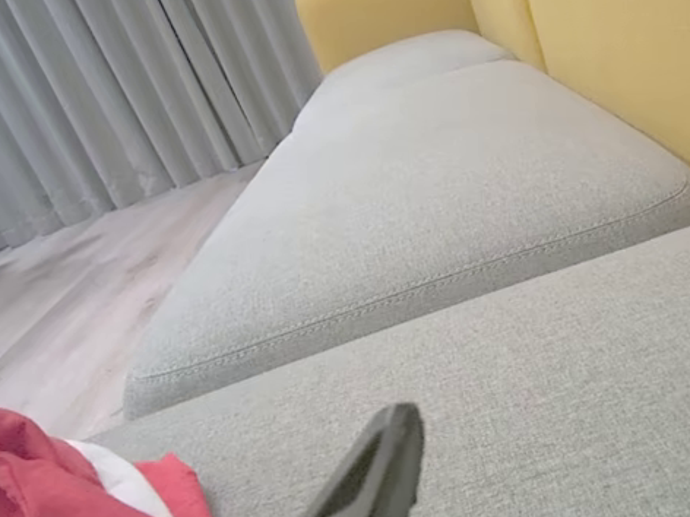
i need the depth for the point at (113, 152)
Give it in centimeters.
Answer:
375.3 cm.
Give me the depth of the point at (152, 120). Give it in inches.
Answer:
145.3 in.
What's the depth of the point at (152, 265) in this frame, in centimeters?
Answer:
252.0 cm.
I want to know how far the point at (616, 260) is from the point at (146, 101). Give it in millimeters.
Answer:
3461 mm.
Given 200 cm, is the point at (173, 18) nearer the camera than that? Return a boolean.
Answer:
False
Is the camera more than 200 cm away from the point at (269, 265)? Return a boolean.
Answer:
False
